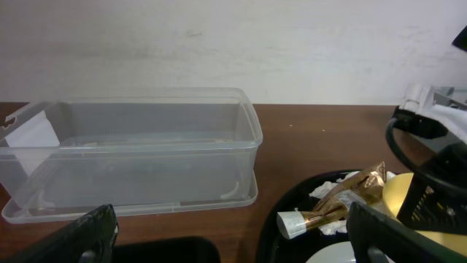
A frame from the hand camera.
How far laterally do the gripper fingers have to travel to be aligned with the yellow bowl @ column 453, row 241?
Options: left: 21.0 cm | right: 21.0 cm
right: 21.0 cm

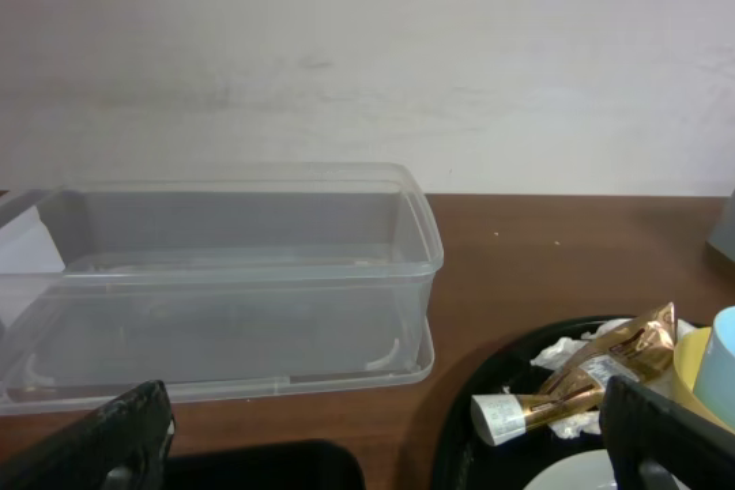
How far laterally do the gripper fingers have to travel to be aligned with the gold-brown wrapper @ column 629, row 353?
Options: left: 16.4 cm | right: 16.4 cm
right: 16.4 cm

